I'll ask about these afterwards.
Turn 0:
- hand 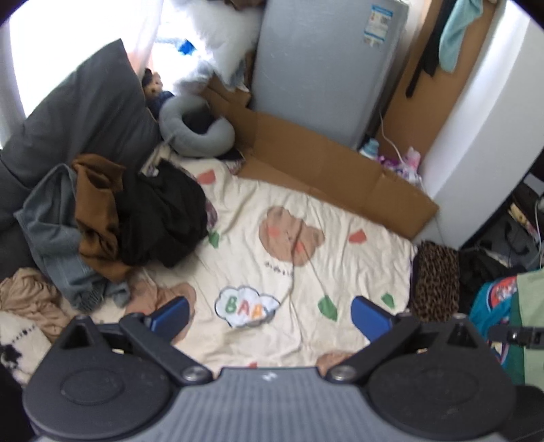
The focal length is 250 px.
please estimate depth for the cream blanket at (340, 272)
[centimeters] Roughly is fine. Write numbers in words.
Seventy-three centimetres.
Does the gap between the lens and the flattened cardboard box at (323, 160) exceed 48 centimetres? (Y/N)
Y.
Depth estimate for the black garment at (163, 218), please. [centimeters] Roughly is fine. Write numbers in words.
Fifty-nine centimetres.
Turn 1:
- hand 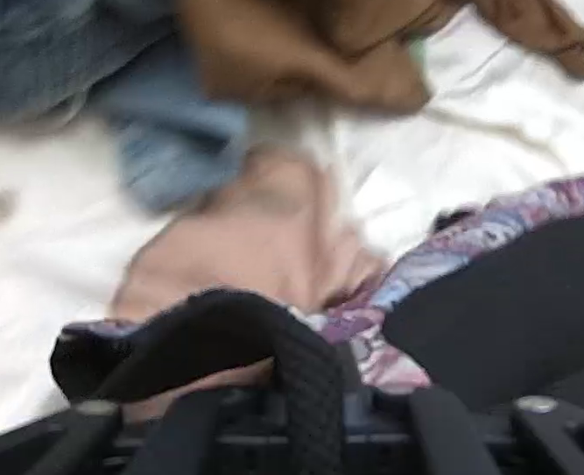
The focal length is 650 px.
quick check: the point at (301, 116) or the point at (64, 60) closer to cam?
The point at (64, 60).
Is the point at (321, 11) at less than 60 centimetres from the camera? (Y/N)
Y.
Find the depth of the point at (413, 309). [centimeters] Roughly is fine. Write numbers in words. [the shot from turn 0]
Sixty-five centimetres.
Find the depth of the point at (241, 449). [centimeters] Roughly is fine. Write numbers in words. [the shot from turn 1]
Nine centimetres.
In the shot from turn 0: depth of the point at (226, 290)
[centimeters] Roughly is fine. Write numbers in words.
Sixty-four centimetres.
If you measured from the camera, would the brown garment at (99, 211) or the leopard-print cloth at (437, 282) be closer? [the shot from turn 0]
The brown garment.
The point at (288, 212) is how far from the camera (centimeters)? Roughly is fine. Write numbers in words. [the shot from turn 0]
Eighty-three centimetres.
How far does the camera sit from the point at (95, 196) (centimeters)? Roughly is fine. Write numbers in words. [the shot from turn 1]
Twenty-nine centimetres.
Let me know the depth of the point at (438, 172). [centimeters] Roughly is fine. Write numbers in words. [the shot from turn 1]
Forty centimetres.
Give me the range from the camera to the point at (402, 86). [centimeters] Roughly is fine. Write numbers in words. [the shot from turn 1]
Thirty-nine centimetres.
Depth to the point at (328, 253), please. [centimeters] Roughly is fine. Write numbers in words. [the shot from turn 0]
Seventy-six centimetres.
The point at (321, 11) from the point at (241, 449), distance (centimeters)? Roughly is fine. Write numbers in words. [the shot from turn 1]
Twenty-eight centimetres.
